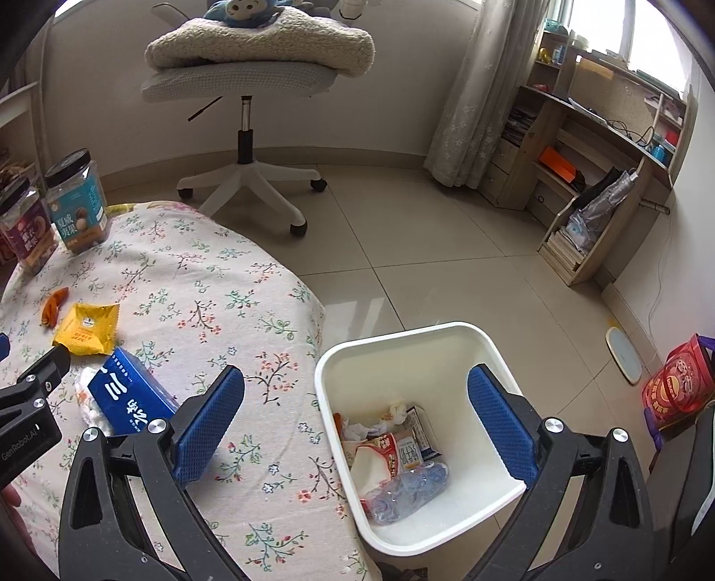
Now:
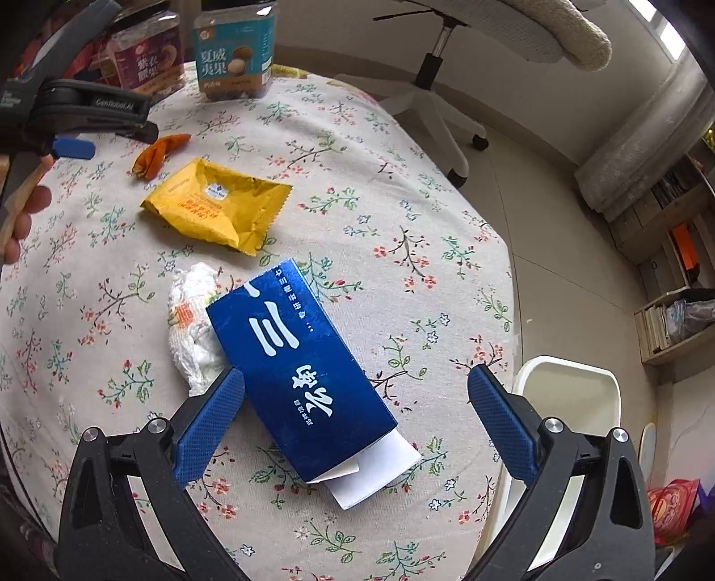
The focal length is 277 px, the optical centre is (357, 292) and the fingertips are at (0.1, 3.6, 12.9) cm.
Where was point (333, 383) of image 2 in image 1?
[146, 407]
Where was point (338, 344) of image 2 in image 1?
[145, 385]
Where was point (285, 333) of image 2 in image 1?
[120, 386]
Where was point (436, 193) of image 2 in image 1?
[229, 261]
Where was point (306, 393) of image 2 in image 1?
[134, 414]
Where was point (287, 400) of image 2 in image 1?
[127, 421]
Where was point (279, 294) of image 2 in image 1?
[115, 367]
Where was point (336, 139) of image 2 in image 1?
[149, 257]
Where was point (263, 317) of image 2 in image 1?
[110, 381]
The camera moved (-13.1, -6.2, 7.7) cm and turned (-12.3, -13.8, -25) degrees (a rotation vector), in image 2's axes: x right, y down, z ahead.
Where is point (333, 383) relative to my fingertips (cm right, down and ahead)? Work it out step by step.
Match in image 1: (146, 407)
Lens distortion: large, but it has little effect on this depth
With the camera's turn undone = (146, 407) rotated by (12.3, 13.8, 25) degrees = (228, 264)
Shift in y = 264 - 383 = -119 px
Pixels from centre = 264 - 292 = -28 px
Depth = (focal length * move down - pixels from centre * move ahead) / shift = (277 * (-6.2) - (-28) * 7.7) / (-119) = (-1717.4 - (-215.6)) / (-119) = -1501.8 / (-119) = 12.6 cm
Right of the camera ≈ -1.2 cm
Down from the camera ≈ 4.4 cm
From the fingertips = (right, down, depth) - fingertips = (-1.2, 4.4, 12.6) - (0.1, 3.6, 12.9) = (-1.3, 0.8, -0.3) cm
Between the fingers? yes
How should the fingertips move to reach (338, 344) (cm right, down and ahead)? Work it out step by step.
Match in image 1: (145, 385)
Lens distortion: too large to triangulate
Depth by eye ≈ 13.5 cm
Right of the camera = (x - centre x) * depth / focal length = (338 - 357) * 13.5 / 277 = -0.9 cm
Down from the camera = (y - centre y) * depth / focal length = (344 - 292) * 13.5 / 277 = 2.5 cm
From the fingertips = (right, down, depth) - fingertips = (-0.9, 2.5, 13.5) - (0.1, 3.6, 12.9) = (-1.0, -1.1, 0.6) cm
Between the fingers? maybe
